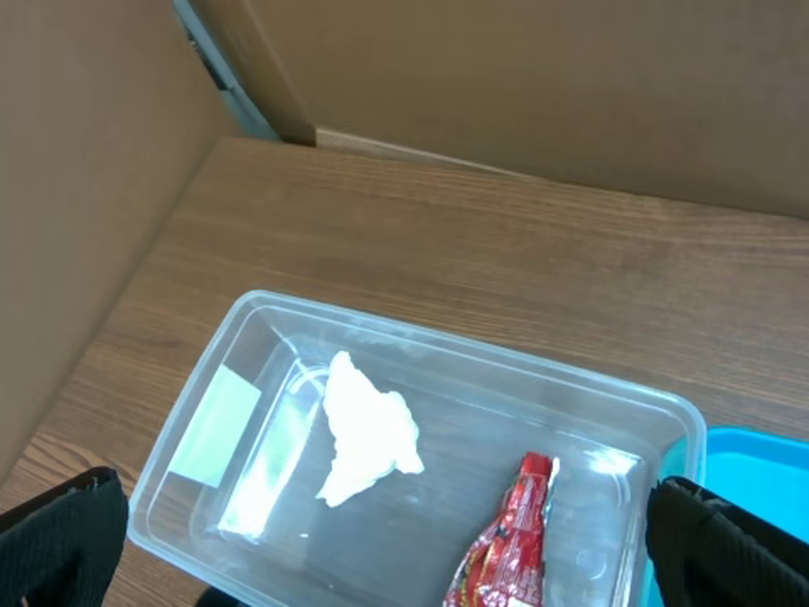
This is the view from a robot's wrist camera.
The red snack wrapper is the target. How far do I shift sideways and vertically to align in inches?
2.7in right and 9.2in down.
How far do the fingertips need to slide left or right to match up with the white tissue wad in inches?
0.5in left.
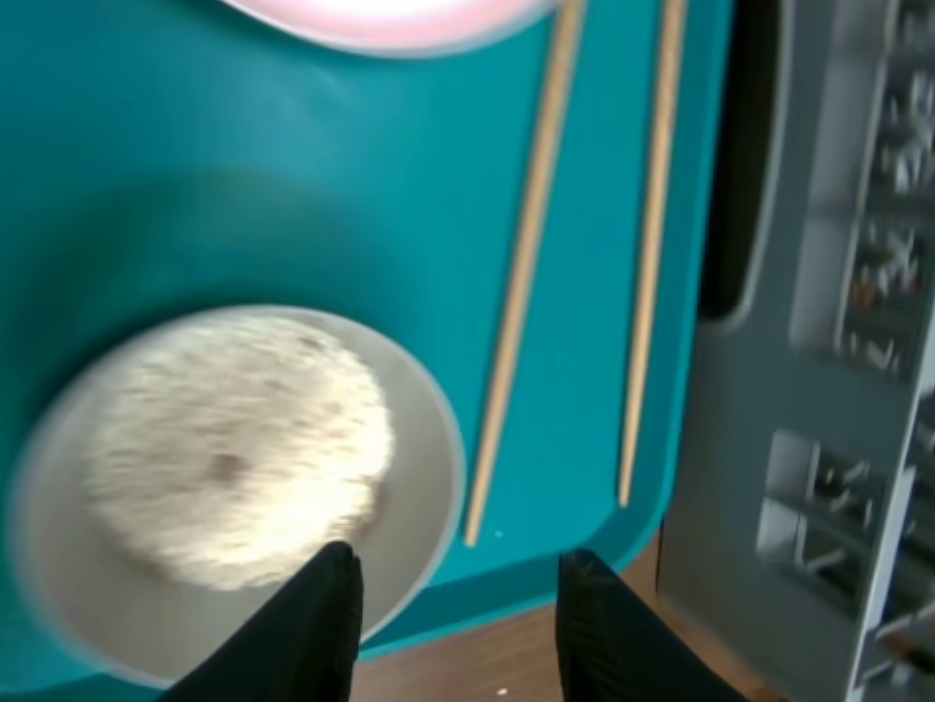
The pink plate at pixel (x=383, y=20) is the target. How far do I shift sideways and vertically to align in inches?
0.9in left and 3.0in up.
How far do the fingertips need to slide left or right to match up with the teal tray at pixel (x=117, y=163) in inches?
3.9in left.
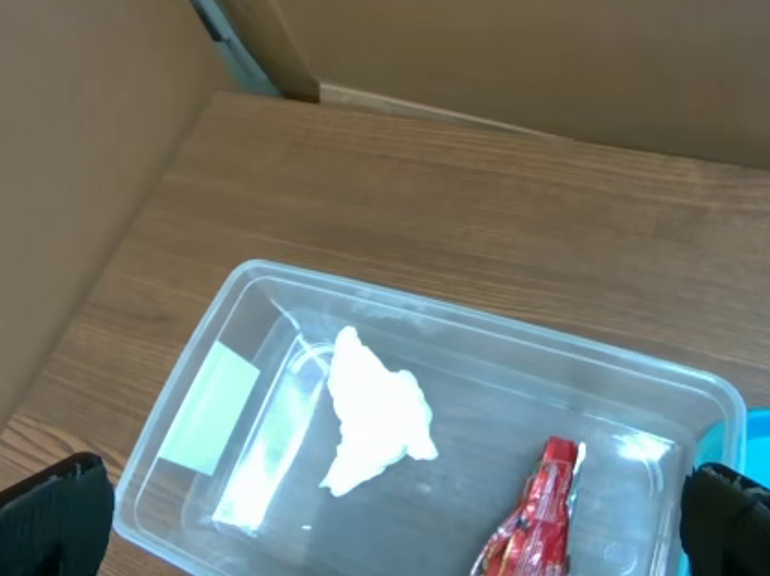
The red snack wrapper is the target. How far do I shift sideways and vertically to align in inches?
2.8in right and 9.1in down.
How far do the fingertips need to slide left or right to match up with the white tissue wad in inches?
0.5in left.
